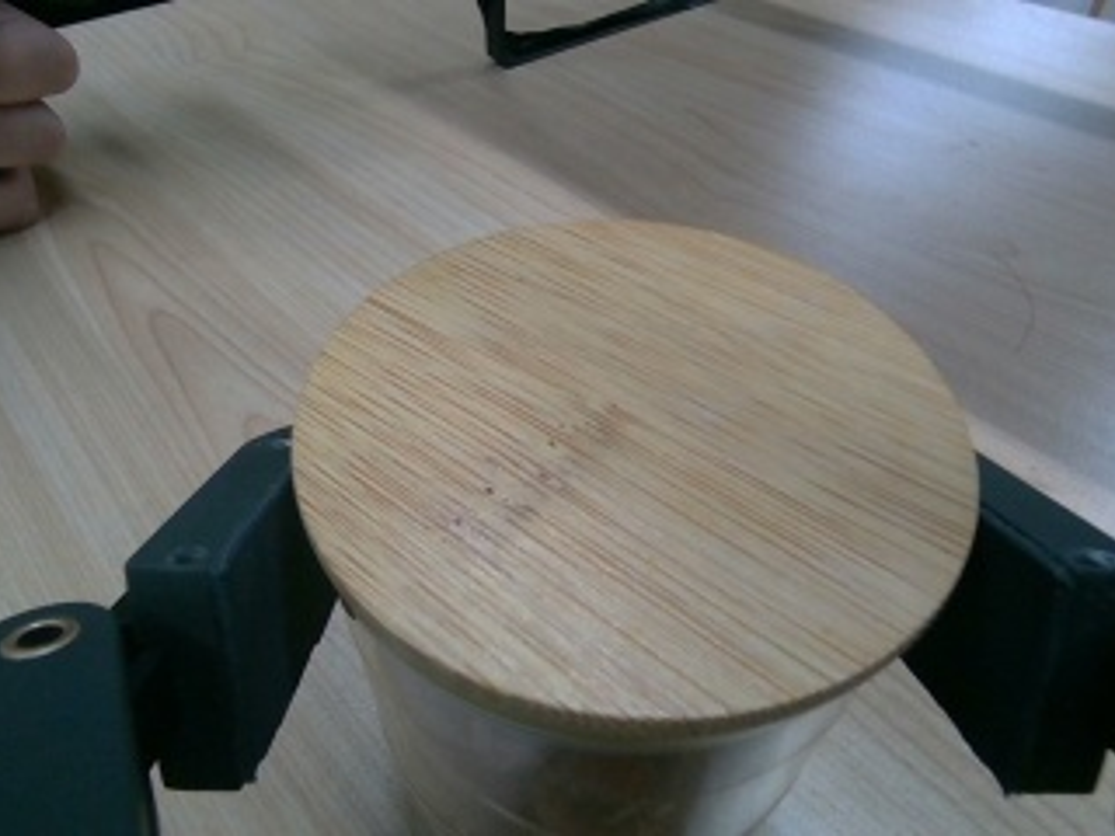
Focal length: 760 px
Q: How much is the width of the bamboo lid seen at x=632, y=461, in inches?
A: 2.6 inches.
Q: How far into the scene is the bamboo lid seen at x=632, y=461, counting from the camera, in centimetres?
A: 7.5 centimetres.
